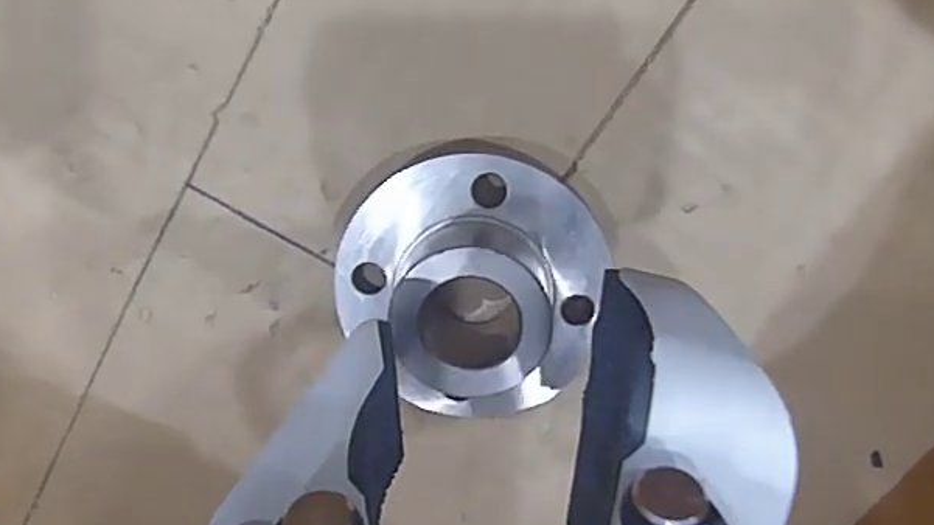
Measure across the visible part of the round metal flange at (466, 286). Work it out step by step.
True size ≈ 5.3 cm
Opposite edges: (439, 411), (496, 151)
Apparent size = sqrt((496 - 439)^2 + (411 - 151)^2) = 266 px
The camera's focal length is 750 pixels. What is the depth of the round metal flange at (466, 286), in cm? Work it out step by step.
Distance from the camera = focal length * true size / apparent size = 750 * 5.3 / 266 = 14.9 cm
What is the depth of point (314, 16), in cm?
13.0
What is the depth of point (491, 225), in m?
0.14
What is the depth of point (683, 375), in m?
0.10
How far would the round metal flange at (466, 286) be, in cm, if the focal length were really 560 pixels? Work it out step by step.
Distance from the camera = focal length * true size / apparent size = 560 * 5.3 / 266 = 11.2 cm
